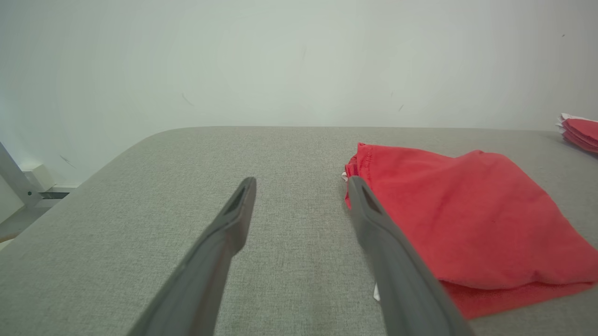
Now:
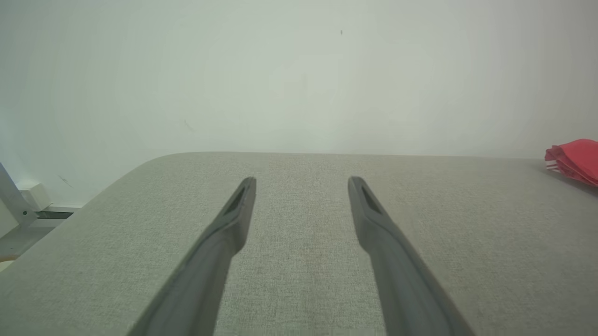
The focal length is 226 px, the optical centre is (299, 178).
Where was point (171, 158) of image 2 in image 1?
[172, 132]
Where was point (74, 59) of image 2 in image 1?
[68, 33]
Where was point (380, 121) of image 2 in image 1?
[382, 93]
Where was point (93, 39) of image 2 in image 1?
[86, 12]
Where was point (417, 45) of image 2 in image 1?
[421, 13]
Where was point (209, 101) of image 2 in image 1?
[207, 75]
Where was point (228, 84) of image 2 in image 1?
[227, 56]
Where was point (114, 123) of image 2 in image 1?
[112, 100]
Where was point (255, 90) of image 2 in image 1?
[254, 63]
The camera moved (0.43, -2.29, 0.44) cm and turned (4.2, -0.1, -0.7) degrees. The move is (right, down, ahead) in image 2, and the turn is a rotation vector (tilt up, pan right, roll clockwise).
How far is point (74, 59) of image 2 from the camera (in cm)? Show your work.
Match in image 1: (68, 33)
Lens distortion: too large to triangulate
Depth ~ 53.6 cm
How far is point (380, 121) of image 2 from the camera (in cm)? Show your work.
Match in image 1: (382, 93)
Lens distortion: small
Without the rotation = (382, 93) rotated by (-4.2, 0.1, 0.7) degrees = (381, 112)
Parallax in y = 112 - 121 = -9 px, too small to triangulate
Depth ~ 60.9 cm
